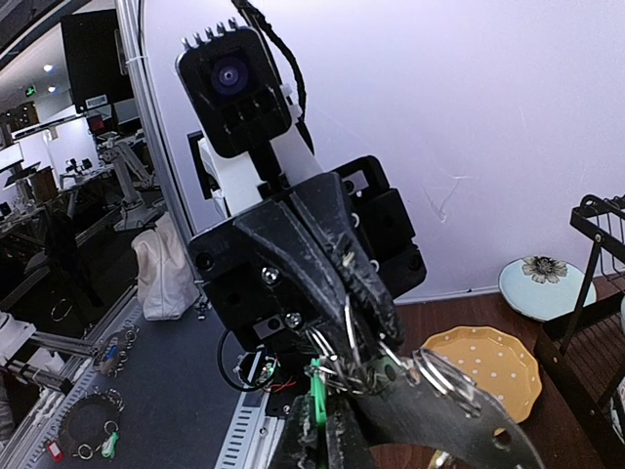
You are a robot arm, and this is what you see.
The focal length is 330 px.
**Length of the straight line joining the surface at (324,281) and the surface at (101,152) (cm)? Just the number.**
441.0

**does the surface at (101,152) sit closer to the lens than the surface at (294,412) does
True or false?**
false

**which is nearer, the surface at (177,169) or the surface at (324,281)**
surface at (324,281)

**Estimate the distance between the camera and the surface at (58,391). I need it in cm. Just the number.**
47.2

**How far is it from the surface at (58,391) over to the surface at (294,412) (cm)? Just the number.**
70.2

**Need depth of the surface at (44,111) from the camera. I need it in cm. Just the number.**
311.6

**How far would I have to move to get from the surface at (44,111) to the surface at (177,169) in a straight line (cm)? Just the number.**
437.3

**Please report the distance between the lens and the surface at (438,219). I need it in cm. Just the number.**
58.4

